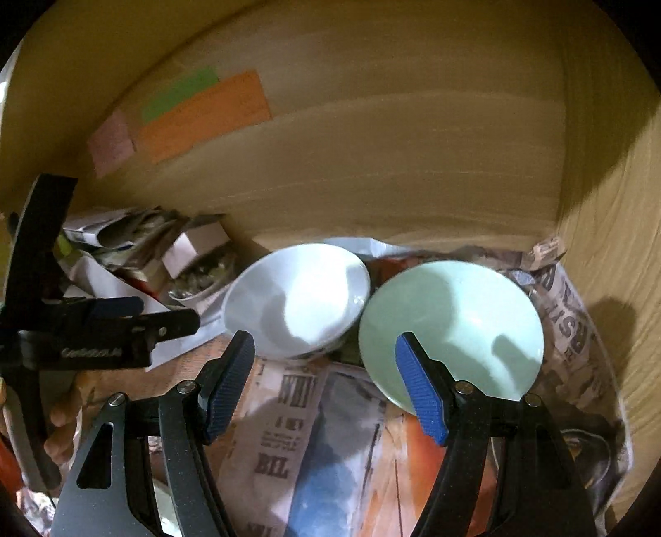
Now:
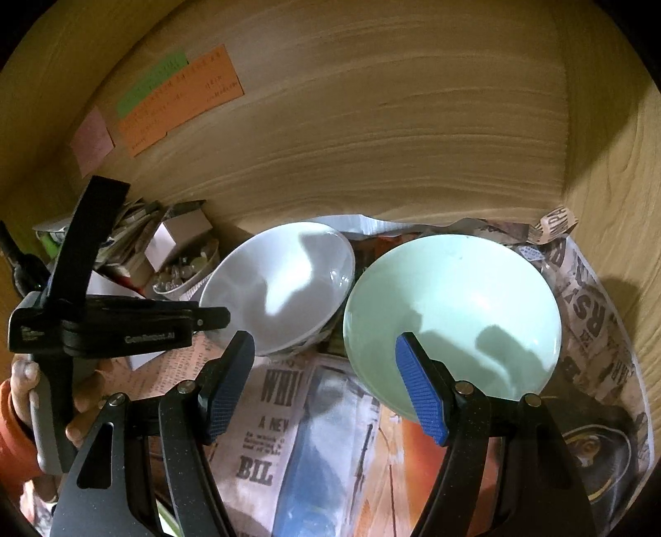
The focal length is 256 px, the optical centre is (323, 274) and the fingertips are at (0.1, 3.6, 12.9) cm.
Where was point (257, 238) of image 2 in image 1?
[277, 254]
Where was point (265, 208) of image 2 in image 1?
[283, 226]
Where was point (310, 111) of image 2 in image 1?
[332, 140]
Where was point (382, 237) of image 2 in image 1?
[390, 259]
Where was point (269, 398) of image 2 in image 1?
[286, 400]
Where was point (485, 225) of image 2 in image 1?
[483, 252]
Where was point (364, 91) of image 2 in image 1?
[382, 125]
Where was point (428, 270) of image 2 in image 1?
[431, 291]
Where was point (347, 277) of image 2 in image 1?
[361, 294]
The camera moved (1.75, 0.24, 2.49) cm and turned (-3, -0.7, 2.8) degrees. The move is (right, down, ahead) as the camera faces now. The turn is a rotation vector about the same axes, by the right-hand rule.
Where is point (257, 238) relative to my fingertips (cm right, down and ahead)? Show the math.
Same point in image 1: (277, 254)
Lens distortion: small
With the camera's turn undone = (277, 254) rotated by (3, 0.7, -2.8) degrees = (279, 243)
Disparity in x = 279 - 257 = 22 px
Pixels from centre = 279 - 323 = -44 px
Depth = (focal length · move right - pixels from centre · move ahead) / disparity = (256 · 1.75 - (-44) · 2.49) / 22 = (448 - (-109.56)) / 22 = 557.56 / 22 = 25.3 cm
Right of the camera ≈ -6.7 cm
Down from the camera ≈ -3.7 cm
From the fingertips = (right, down, depth) - fingertips = (-6.7, -3.7, 25.3) - (0.1, 3.6, 12.9) = (-6.8, -7.3, 12.4) cm
If I closed now, would that point be between the fingertips? no
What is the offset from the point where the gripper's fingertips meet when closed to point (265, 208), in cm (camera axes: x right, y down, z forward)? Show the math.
Same point in image 1: (283, 226)
Lens distortion: too large to triangulate
Depth ≈ 28.6 cm
Right of the camera ≈ -6.8 cm
Down from the camera ≈ -7.6 cm
From the fingertips = (right, down, depth) - fingertips = (-6.8, -7.6, 28.6) - (0.1, 3.6, 12.9) = (-6.9, -11.2, 15.7) cm
If I closed now, would that point be between the fingertips? no
